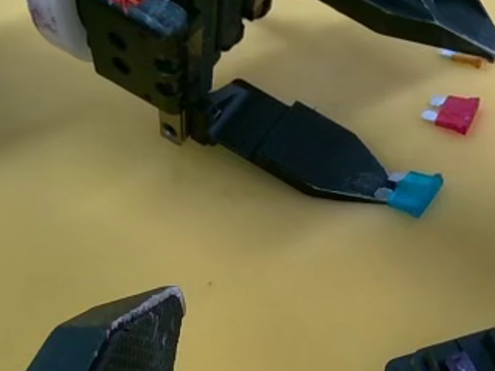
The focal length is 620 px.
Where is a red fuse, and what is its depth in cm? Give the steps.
Pixel: (455, 114)
Edges: (430, 103), (475, 117)
Size in the image = √((475 − 430)² + (117 − 103)²) = 47 px
True size ≈ 2.0 cm
Distance = focal length × true size / size in the image = 620 × 2.0 / 47 = 26.4 cm
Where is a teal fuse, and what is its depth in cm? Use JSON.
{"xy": [416, 191], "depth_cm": 21.2}
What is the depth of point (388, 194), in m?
0.214
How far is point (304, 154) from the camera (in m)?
0.218
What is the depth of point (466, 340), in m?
0.153
